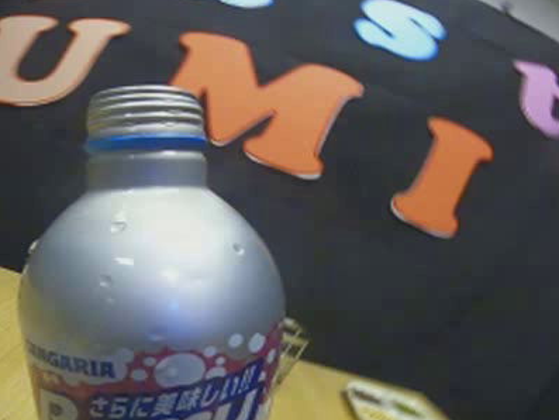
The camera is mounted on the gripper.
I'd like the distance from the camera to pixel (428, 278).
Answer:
772 mm.
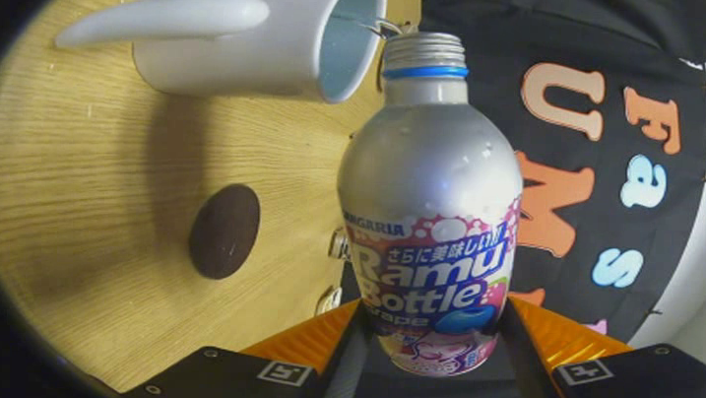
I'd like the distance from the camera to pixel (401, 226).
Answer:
88 mm.
